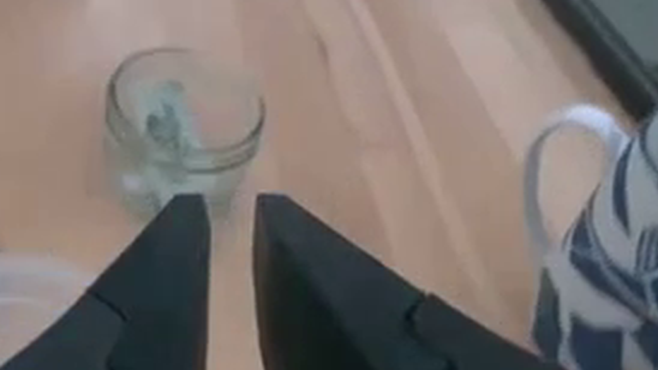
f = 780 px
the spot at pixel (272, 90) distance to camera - 44.5 centimeters
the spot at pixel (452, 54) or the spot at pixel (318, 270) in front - the spot at pixel (318, 270)
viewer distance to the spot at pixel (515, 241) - 42.1 centimeters
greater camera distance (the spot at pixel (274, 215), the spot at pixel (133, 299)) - the spot at pixel (274, 215)
